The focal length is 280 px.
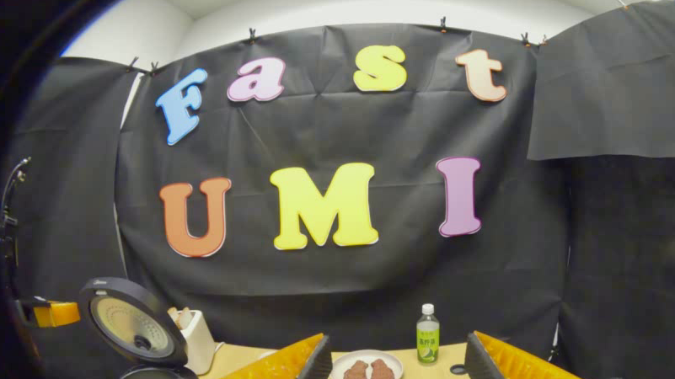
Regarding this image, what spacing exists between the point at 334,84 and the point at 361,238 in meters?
0.651

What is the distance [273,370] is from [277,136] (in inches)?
36.65

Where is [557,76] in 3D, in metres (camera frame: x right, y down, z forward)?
(0.763, -0.550, 0.686)

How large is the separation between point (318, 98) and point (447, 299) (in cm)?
96.4

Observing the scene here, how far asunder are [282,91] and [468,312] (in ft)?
3.869

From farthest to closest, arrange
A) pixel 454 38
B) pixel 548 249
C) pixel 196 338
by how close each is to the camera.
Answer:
pixel 454 38 → pixel 548 249 → pixel 196 338

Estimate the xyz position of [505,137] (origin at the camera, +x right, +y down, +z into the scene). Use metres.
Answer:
(0.614, -0.253, 0.874)

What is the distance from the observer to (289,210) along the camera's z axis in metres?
0.925

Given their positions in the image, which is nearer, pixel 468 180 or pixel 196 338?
pixel 196 338

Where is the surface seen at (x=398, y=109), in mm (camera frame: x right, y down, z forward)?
(204, -339, 934)

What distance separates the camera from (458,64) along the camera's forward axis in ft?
3.094

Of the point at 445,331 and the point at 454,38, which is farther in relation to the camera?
the point at 454,38

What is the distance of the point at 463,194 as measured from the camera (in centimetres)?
87.2

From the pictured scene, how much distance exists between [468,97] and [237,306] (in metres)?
1.250

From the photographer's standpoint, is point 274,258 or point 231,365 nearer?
point 231,365

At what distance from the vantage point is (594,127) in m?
0.527

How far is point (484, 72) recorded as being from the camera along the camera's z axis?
927 millimetres

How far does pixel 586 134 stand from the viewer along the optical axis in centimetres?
56.1

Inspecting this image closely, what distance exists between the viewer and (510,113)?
2.893 ft

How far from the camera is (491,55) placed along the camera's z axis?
0.940 metres

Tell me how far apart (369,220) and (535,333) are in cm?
86.9

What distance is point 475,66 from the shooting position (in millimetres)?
933

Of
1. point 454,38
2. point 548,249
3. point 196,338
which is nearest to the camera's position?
point 196,338
